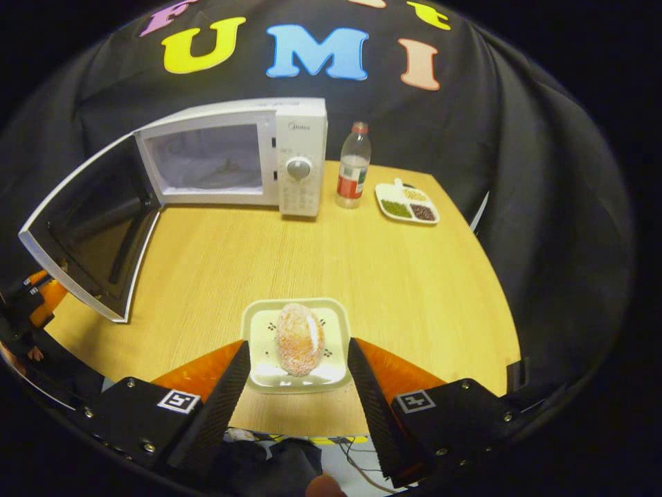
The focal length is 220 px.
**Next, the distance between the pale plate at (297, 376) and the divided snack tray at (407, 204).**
~47.6 cm

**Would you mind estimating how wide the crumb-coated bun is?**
Probably around 5.1 cm.

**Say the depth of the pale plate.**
Around 21.9 cm.

